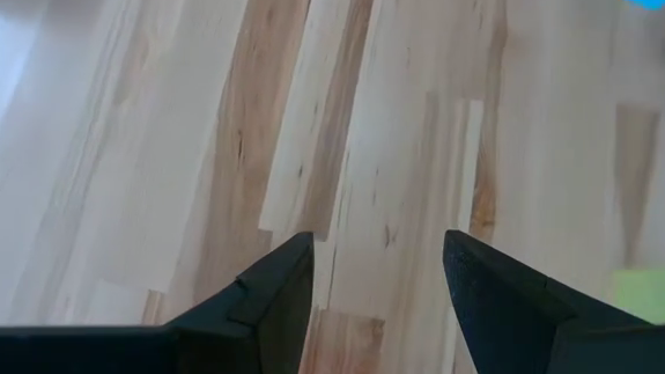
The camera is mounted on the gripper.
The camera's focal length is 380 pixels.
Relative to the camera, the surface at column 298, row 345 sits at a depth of 3.5 inches.
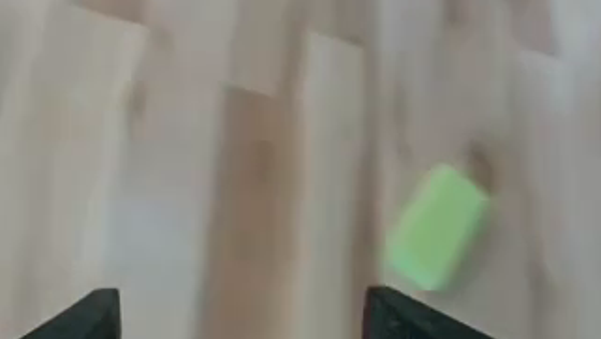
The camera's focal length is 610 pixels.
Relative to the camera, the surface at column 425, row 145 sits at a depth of 13.5 inches.
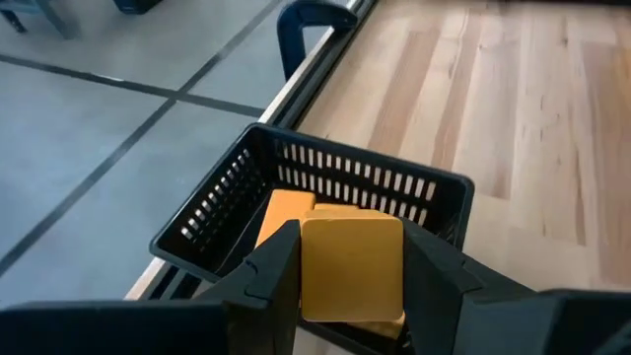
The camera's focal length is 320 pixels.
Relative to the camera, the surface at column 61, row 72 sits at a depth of 95.5 inches.
